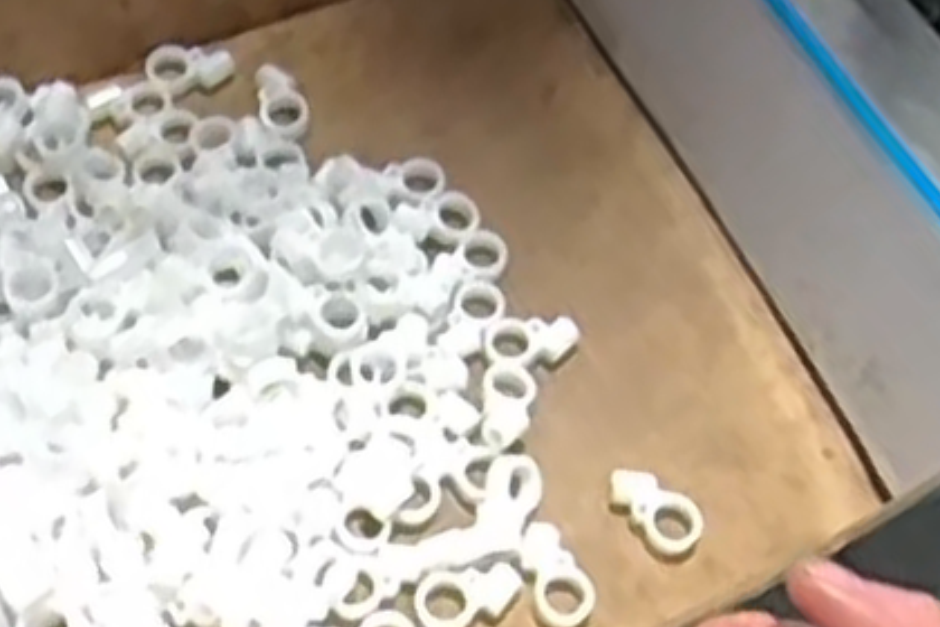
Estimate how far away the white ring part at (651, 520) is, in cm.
46.1
